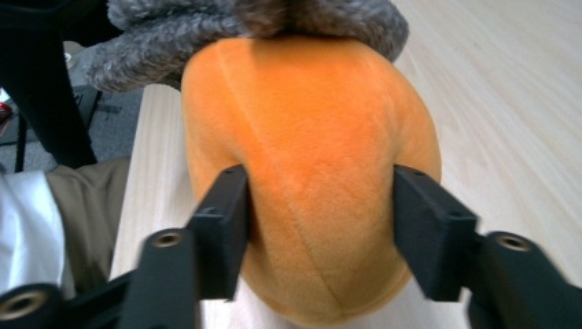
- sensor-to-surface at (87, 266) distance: 272 millimetres
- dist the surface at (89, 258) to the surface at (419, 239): 302 millimetres
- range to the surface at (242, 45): 102 millimetres
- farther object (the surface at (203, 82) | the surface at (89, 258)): The surface at (89, 258)
